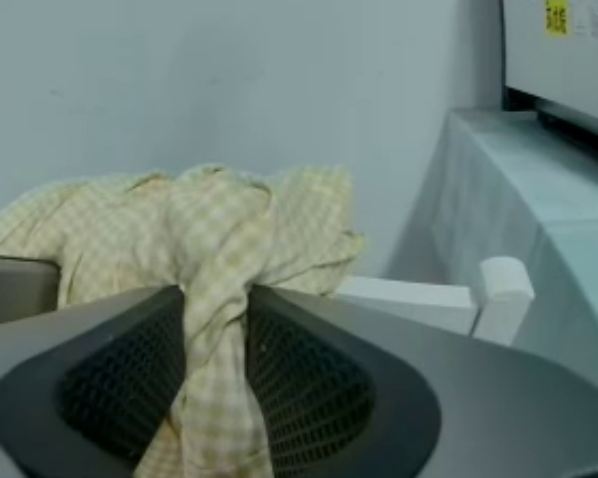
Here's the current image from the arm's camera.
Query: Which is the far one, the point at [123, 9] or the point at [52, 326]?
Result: point at [123, 9]
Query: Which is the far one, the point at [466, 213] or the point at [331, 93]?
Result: point at [331, 93]
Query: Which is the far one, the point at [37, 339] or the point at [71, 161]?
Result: point at [71, 161]
